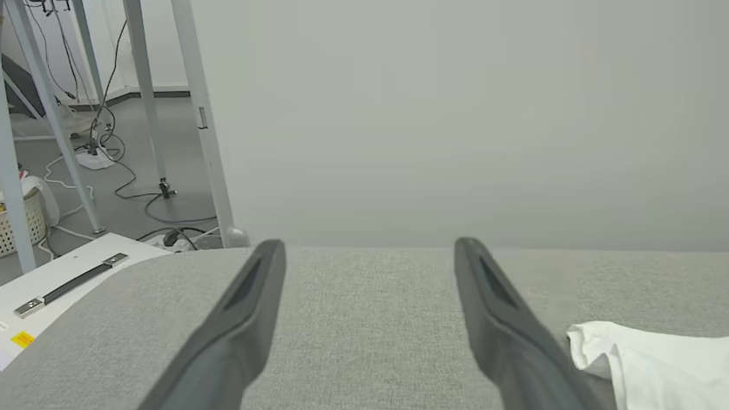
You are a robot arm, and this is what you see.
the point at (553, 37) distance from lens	50 centimeters
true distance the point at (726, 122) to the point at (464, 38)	34 centimeters
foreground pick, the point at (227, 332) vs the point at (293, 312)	the point at (227, 332)
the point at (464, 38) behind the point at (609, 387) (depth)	27 centimeters
